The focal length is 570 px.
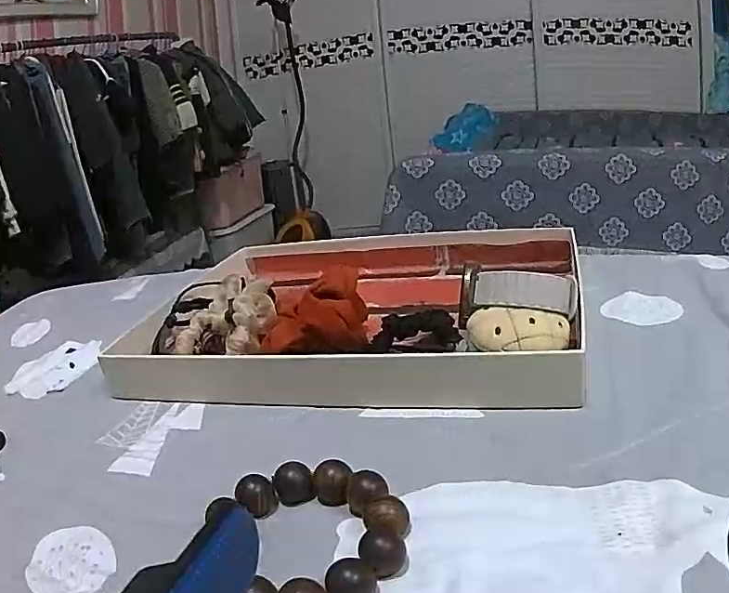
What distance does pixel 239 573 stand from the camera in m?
0.099

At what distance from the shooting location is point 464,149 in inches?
100.59

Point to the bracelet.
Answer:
(326, 542)

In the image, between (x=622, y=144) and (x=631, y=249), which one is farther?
(x=622, y=144)

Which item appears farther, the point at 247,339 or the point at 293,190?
the point at 293,190

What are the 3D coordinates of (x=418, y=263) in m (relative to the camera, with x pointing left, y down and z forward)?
(-0.050, -0.031, 0.536)

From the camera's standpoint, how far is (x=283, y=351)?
0.369m

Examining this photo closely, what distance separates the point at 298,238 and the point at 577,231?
2117mm

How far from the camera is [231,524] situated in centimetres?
9.9

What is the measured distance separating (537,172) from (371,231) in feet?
7.589

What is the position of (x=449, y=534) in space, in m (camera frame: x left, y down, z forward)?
(-0.032, 0.097, 0.219)

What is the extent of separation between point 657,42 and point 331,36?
1994 millimetres

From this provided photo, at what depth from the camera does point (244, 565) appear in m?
0.101

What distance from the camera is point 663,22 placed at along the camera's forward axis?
9.158 feet

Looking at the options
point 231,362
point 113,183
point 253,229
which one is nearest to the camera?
point 231,362

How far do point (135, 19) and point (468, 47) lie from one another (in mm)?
1941

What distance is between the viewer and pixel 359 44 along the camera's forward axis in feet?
11.040

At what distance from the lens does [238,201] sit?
121.07 inches
